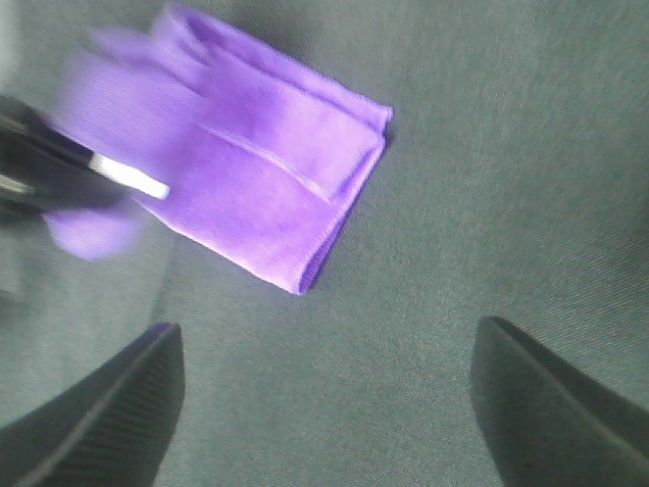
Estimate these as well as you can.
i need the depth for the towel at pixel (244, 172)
37.5 cm.
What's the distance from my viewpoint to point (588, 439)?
7.4 cm.
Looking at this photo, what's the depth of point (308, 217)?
36.3 cm.
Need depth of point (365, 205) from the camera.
35.8 cm.
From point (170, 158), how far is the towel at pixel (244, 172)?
6.1 cm.
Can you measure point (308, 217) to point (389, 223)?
5.7 cm.
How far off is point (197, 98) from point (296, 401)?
23.7 cm.
